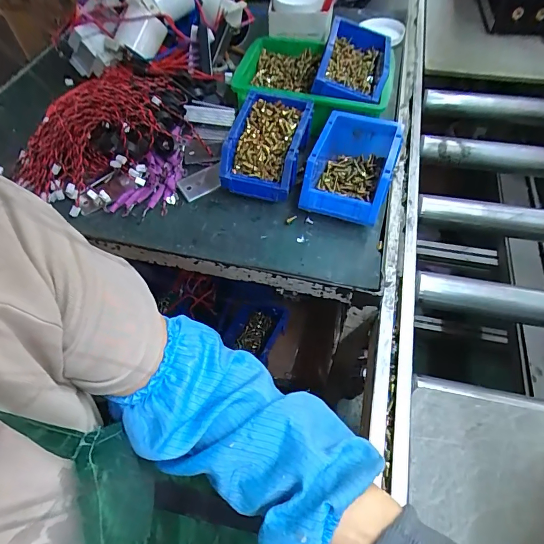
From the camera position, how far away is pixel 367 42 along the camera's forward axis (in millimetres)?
678

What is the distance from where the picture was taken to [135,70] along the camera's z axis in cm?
68.6

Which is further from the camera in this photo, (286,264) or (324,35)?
(324,35)

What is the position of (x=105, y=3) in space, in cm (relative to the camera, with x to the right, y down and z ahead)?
(-31.2, -50.2, 70.0)

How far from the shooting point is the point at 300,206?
1.719ft

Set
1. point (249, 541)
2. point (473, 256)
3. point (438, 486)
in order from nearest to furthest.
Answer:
point (438, 486) → point (249, 541) → point (473, 256)

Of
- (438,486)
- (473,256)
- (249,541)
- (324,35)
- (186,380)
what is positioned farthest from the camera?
(473,256)

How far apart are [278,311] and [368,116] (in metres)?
0.469

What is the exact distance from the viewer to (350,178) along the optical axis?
0.557 meters

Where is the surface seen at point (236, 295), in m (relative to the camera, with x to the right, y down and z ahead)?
(-0.083, 0.054, 0.890)

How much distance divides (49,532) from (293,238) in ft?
1.299

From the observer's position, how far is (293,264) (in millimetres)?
499

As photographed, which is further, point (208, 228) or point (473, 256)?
point (473, 256)

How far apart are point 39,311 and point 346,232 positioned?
40.7cm

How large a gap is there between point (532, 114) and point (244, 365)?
0.821 m

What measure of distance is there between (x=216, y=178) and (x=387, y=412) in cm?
40.1

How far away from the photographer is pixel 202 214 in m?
0.546

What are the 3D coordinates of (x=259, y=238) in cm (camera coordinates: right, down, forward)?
(-1.7, -4.7, 52.9)

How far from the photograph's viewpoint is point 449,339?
1.147 m

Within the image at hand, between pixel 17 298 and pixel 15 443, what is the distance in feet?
0.247

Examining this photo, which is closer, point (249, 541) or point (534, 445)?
point (534, 445)

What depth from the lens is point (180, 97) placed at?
652 millimetres

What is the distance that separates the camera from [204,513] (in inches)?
16.21
